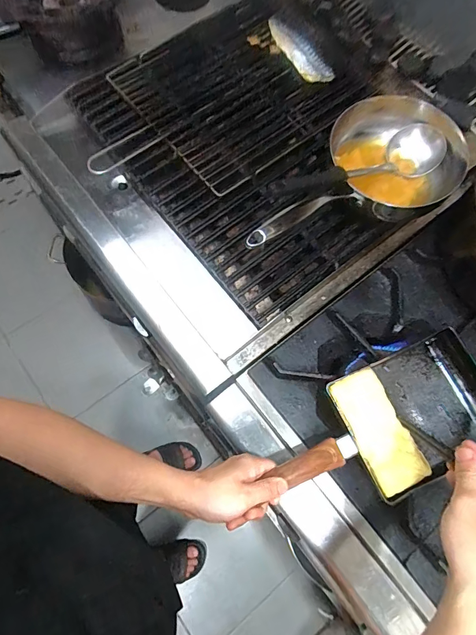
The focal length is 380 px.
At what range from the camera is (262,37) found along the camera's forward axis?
720 millimetres

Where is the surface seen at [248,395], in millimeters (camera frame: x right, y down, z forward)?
(14, 110, 544)

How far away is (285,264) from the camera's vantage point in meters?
0.607

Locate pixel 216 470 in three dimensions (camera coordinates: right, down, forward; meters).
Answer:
(-0.023, 0.170, 0.425)

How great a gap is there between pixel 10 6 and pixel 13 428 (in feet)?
3.024

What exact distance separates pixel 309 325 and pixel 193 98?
0.458m

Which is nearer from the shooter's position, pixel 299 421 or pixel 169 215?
pixel 299 421

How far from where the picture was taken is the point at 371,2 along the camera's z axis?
78.1cm

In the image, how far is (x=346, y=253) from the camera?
60.9cm

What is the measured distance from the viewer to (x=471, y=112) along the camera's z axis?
704 mm

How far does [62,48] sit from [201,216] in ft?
2.175

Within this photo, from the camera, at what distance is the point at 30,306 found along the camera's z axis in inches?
59.82

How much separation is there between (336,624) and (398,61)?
4.705 ft

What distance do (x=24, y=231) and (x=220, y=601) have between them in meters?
1.510

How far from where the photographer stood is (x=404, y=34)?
2.455 ft

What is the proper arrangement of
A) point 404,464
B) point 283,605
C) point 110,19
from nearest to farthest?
point 404,464, point 110,19, point 283,605

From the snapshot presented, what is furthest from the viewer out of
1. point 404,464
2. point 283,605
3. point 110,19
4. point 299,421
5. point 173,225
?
point 283,605

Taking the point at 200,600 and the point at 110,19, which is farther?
the point at 200,600

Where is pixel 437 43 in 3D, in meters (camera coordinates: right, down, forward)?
(0.382, -0.525, 0.733)

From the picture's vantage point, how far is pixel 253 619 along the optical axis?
1.133 meters

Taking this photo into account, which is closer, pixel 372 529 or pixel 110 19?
pixel 372 529

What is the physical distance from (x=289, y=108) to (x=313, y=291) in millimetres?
334

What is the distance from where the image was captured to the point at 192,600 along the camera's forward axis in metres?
1.140
